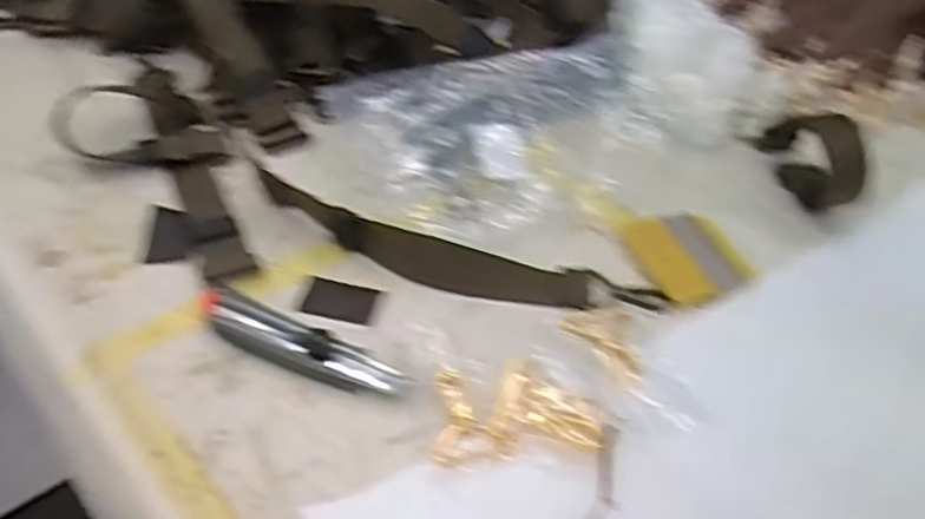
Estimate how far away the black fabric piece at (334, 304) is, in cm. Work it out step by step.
Endpoints: (305, 293), (374, 308)
Physical size ≈ 4.9 cm
Size in the image = √((374 - 305)² + (308 - 293)²) = 71 px
Focal length ≈ 820 px
Distance = focal length × physical size / size in the image = 820 × 4.9 / 71 = 56.6 cm
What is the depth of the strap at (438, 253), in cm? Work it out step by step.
Endpoints: (263, 184), (661, 310)
Physical size ≈ 29.9 cm
Size in the image = √((661 - 263)² + (310 - 184)²) = 417 px
Distance = focal length × physical size / size in the image = 820 × 29.9 / 417 = 58.8 cm
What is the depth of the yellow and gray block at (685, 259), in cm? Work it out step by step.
Endpoints: (641, 217), (710, 301)
Physical size ≈ 8.3 cm
Size in the image = √((710 - 641)² + (301 - 217)²) = 109 px
Distance = focal length × physical size / size in the image = 820 × 8.3 / 109 = 62.4 cm
